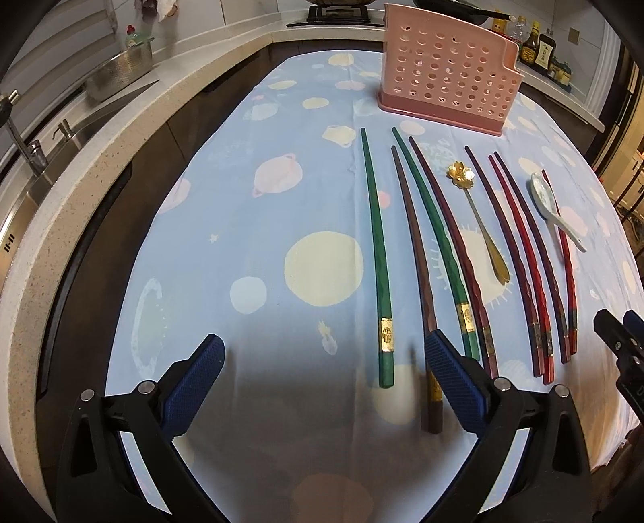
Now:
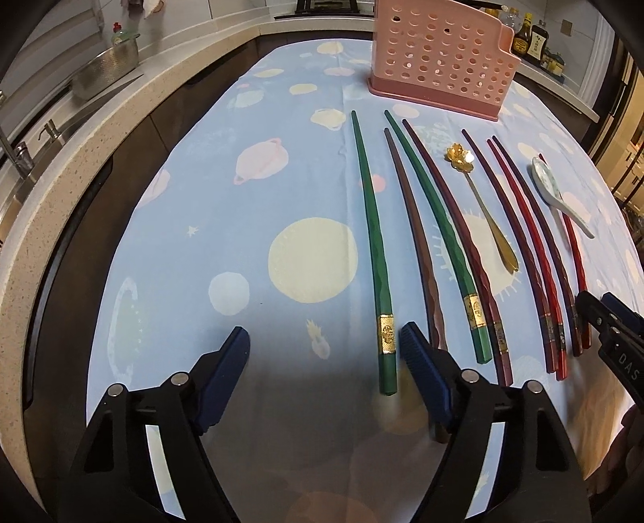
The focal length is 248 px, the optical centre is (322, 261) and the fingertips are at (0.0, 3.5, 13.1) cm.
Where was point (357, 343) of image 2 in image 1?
[360, 342]
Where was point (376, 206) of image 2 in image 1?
[381, 221]
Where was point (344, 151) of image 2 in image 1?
[353, 168]
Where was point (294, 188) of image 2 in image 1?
[308, 202]
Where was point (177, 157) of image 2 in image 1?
[196, 166]
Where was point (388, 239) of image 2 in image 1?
[391, 251]
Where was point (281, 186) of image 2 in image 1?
[296, 200]
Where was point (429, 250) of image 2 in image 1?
[427, 262]
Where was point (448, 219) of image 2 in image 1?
[446, 233]
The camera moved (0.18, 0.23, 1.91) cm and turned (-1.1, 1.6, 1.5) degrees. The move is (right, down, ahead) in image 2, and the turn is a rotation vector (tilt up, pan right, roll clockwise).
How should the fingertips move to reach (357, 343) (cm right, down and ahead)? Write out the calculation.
In image 1: (360, 342)
Lens distortion: small
Corrected for the turn = (360, 342) rotated by (1.1, -1.6, -1.5) degrees = (355, 336)
Shift in y = 336 - 343 = -7 px, too small to triangulate
Depth by eye ≈ 11.6 cm
Right of the camera ≈ 1.7 cm
Down from the camera ≈ 4.0 cm
Offset = (right, down, depth) - fingertips = (1.7, 4.0, 11.6) - (0.0, 3.5, 13.1) = (1.7, 0.5, -1.5) cm
Between the fingers? yes
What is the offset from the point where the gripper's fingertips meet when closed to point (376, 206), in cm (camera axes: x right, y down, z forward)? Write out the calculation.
In image 1: (381, 221)
Lens distortion: small
Corrected for the turn = (381, 221) rotated by (1.1, -1.6, -1.5) degrees = (373, 215)
Shift in y = 215 - 206 = 9 px, too small to triangulate
Depth by eye ≈ 15.6 cm
Right of the camera = (x - centre x) · depth / focal length = (376 - 322) · 15.6 / 248 = 3.4 cm
Down from the camera = (y - centre y) · depth / focal length = (206 - 261) · 15.6 / 248 = -3.5 cm
Offset = (right, down, depth) - fingertips = (3.4, -3.5, 15.6) - (0.0, 3.5, 13.1) = (3.4, -7.0, 2.5) cm
Between the fingers? no
